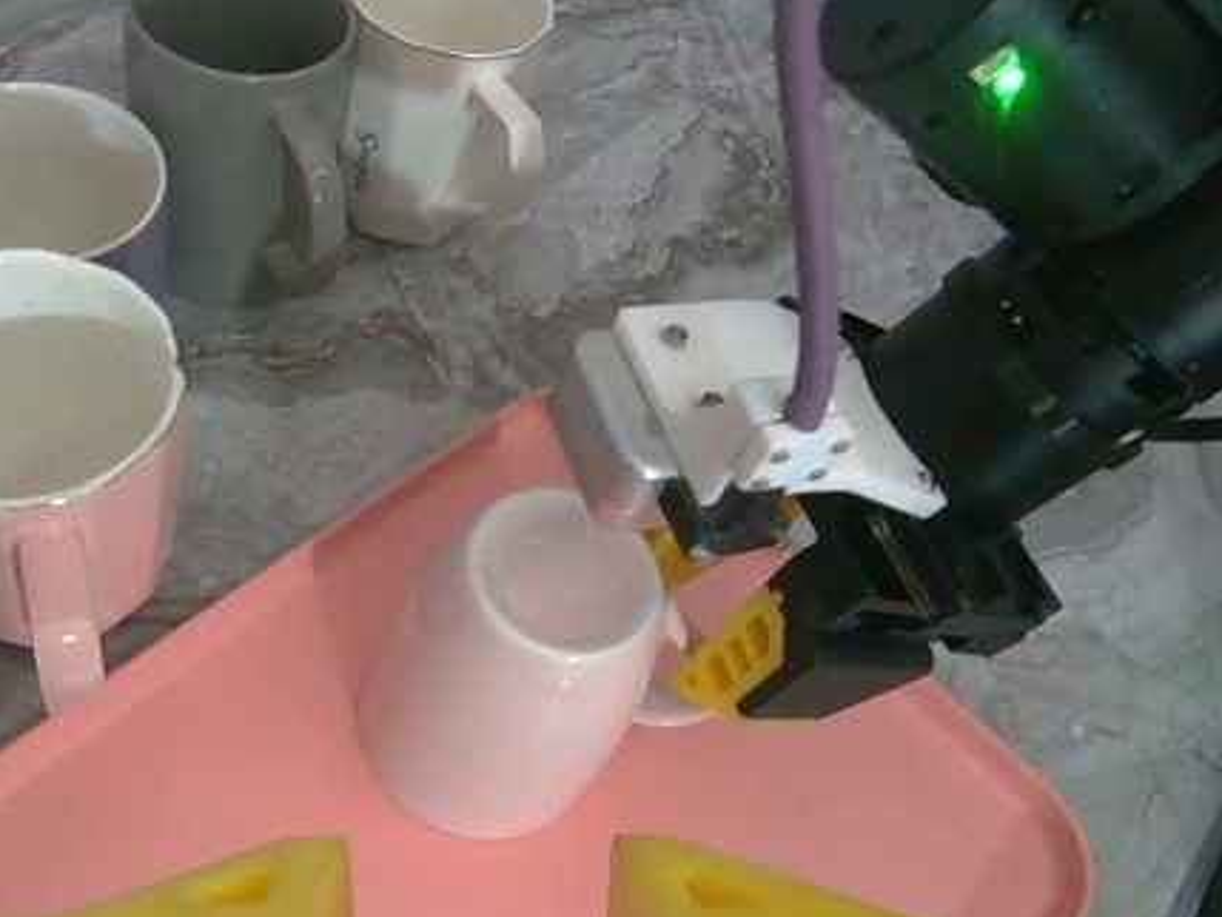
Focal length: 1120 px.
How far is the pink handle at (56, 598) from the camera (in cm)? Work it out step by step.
Real span ~ 4.4 cm
Edge pixels: (44, 530), (77, 706)
Apparent span = sqrt((77 - 44)**2 + (706 - 530)**2) = 179 px
Distance from the camera = focal length * real span / apparent span = 1120 * 4.4 / 179 = 27.5 cm
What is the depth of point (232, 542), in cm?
39.7
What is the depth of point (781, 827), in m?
0.37
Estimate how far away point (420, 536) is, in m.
0.41
